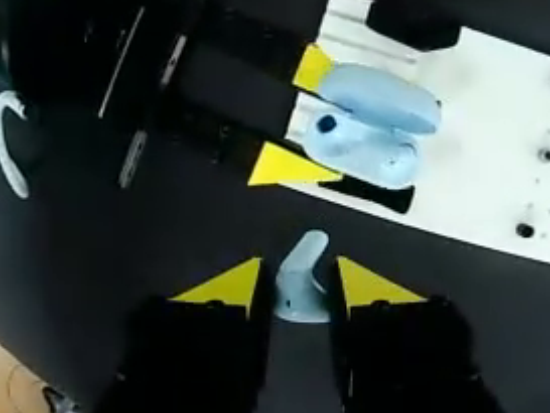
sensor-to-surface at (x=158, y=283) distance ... 0.359 m
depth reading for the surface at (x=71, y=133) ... 0.367 m
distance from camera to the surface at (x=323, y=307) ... 0.106 m
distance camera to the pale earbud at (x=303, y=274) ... 0.109 m
